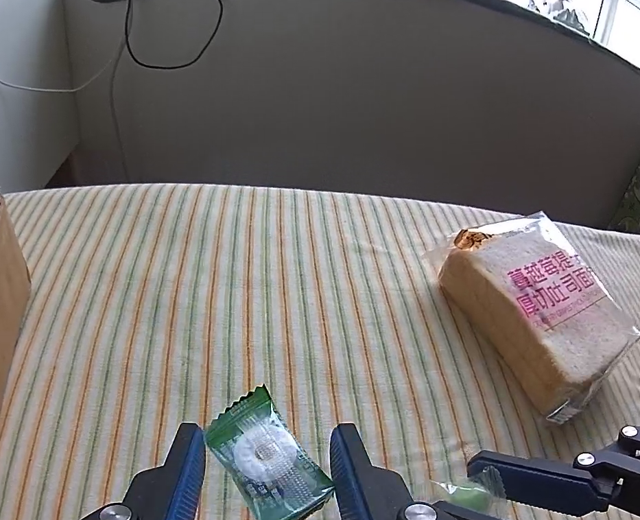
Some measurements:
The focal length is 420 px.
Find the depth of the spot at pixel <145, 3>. About 490mm.
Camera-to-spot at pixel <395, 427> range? About 166mm.
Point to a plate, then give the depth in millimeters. There isn't a plate in this view.
